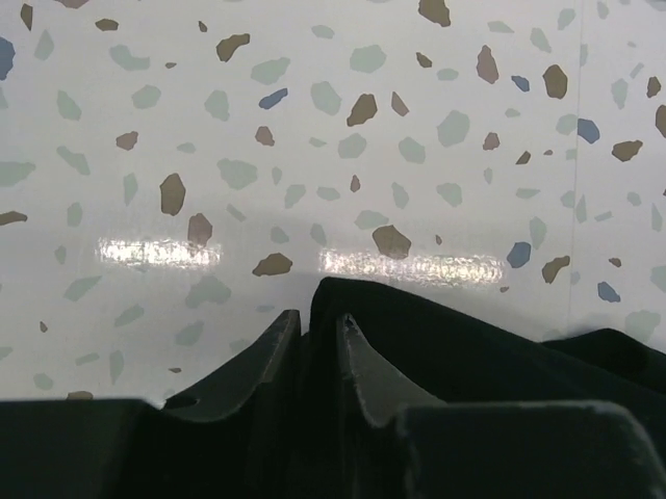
Quick one: depth of the spot at pixel (x=323, y=30)? Looking through the camera, the spot at pixel (x=323, y=30) is about 21.0 centimetres away.
Let me know the depth of the spot at pixel (x=128, y=109). The camera depth at the spot at pixel (x=128, y=109) is 19.8 centimetres.
How far would I have to move to get from the spot at pixel (x=128, y=109) to the spot at pixel (x=194, y=125) in a straight line? Taking depth into account, the spot at pixel (x=128, y=109) and the spot at pixel (x=194, y=125) are 3.2 centimetres apart.
Could you work out the distance between the spot at pixel (x=161, y=66) and the spot at pixel (x=82, y=190)? The Euclidean distance from the spot at pixel (x=161, y=66) to the spot at pixel (x=82, y=190) measures 7.3 centimetres.
I need to know if the spot at pixel (x=161, y=66) is closer than 10 centimetres to the camera. No
What's the distance between the spot at pixel (x=463, y=150) and the spot at pixel (x=323, y=30)? Taking depth into account, the spot at pixel (x=463, y=150) and the spot at pixel (x=323, y=30) are 9.7 centimetres apart.
At what distance from the camera does the spot at pixel (x=82, y=190) appear? The distance between the lens and the spot at pixel (x=82, y=190) is 19.5 centimetres.
I'd like the distance from the camera to the spot at pixel (x=463, y=150). The estimated depth of the spot at pixel (x=463, y=150) from the camera is 21.7 centimetres.
